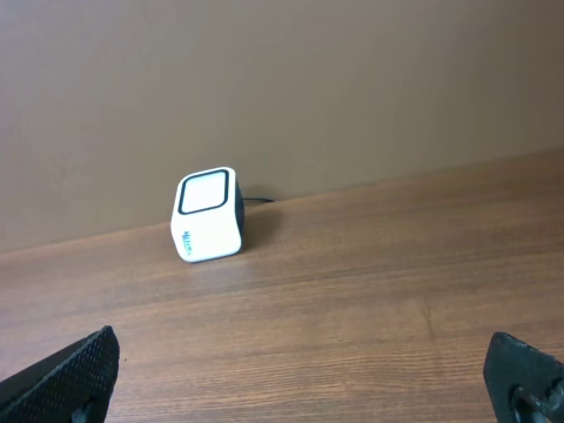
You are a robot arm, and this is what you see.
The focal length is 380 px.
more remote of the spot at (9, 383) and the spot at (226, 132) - The spot at (226, 132)
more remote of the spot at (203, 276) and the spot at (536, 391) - The spot at (203, 276)
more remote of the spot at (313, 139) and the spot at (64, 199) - The spot at (64, 199)
